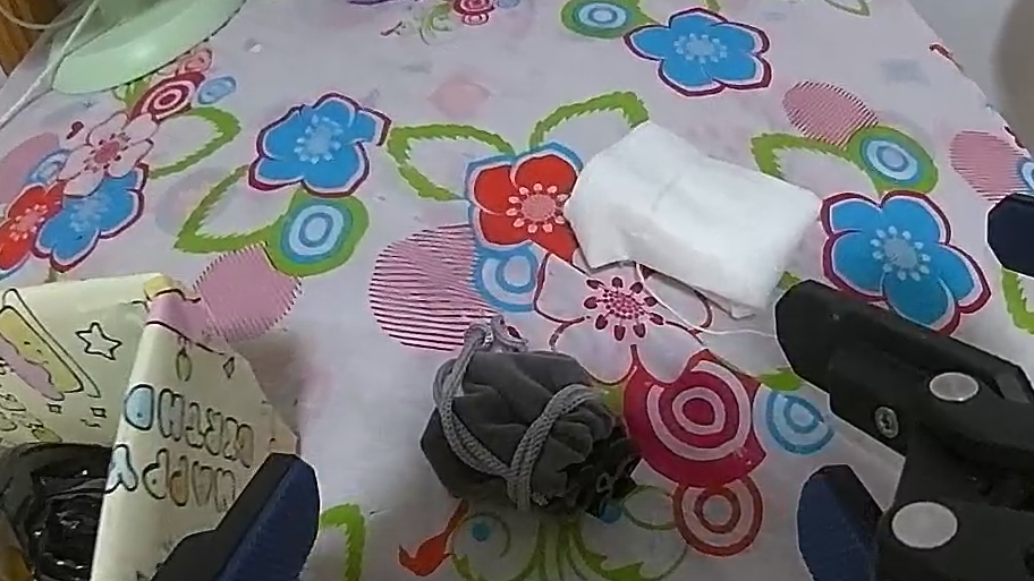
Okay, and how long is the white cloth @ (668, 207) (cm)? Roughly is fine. approximately 9 centimetres
